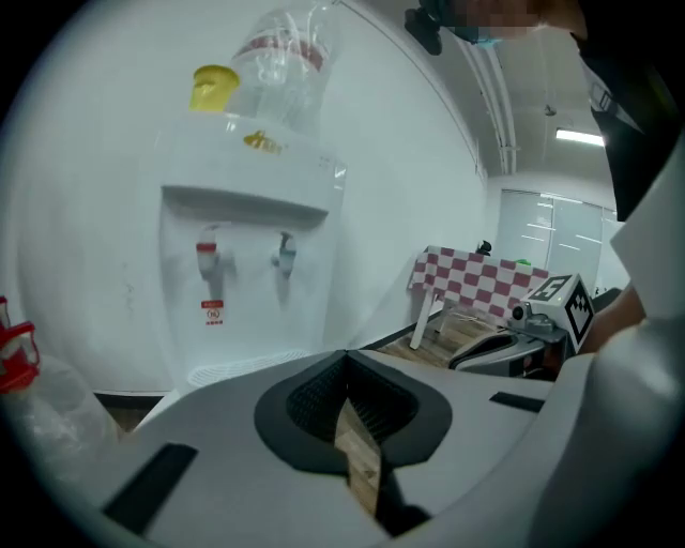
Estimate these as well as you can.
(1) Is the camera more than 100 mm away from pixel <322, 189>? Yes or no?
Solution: Yes
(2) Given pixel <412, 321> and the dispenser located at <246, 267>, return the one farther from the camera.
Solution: pixel <412, 321>
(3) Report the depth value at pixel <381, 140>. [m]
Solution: 0.623
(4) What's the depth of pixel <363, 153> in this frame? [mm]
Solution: 588
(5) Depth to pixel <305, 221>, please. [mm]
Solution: 258
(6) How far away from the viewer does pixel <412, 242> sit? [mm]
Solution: 957
